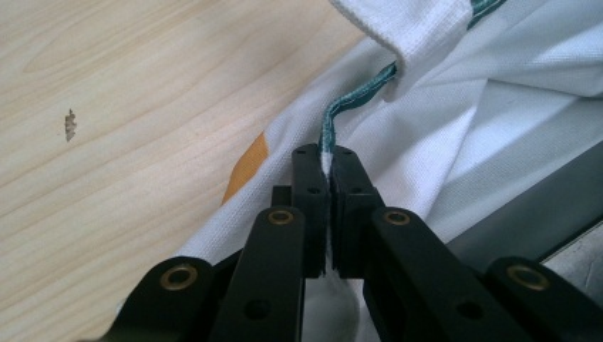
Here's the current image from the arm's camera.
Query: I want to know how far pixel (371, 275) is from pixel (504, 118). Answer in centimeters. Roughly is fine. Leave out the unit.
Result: 12
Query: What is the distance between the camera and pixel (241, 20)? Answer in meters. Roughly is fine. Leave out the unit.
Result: 0.16
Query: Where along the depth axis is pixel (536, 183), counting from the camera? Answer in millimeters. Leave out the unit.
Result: 143
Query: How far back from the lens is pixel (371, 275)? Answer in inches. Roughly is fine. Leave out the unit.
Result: 3
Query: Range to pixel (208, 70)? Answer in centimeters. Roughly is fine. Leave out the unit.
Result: 16
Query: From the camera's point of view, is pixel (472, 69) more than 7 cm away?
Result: Yes.
